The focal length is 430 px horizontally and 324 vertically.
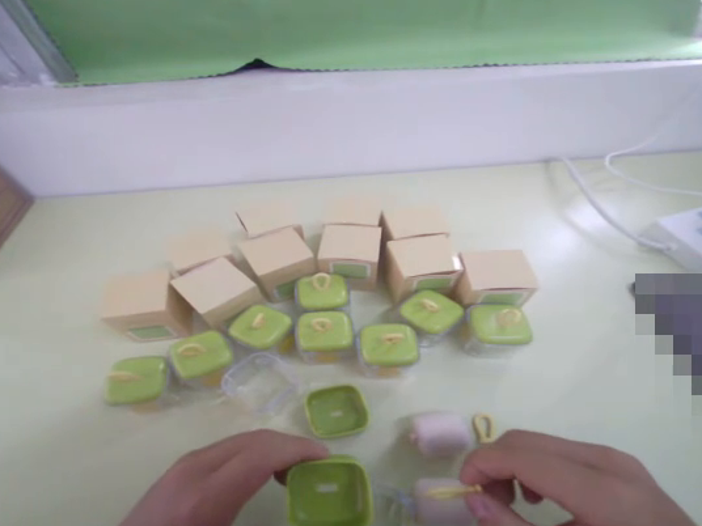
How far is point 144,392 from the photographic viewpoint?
0.986ft

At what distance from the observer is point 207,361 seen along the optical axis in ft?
1.039

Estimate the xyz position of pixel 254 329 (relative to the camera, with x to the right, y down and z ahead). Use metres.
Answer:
(-0.076, 0.069, 0.332)

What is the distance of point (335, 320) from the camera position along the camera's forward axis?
34.0cm

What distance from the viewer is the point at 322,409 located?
32.7 cm

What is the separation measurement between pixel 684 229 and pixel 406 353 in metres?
0.332

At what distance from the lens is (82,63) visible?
48.3 cm

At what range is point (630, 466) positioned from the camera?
0.203 m

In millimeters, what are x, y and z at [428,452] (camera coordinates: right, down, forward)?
(50, 164, 285)

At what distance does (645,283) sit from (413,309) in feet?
0.765

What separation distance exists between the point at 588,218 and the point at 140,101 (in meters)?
0.516

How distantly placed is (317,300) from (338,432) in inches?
5.21

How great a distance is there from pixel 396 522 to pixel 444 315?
0.592ft

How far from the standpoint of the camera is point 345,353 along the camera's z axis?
0.342 metres

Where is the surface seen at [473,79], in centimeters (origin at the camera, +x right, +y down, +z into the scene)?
(12.9, -25.7, 45.3)

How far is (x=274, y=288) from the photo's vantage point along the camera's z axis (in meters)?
0.376

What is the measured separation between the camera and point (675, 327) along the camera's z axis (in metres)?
0.392

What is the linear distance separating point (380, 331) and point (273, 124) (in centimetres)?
30.1
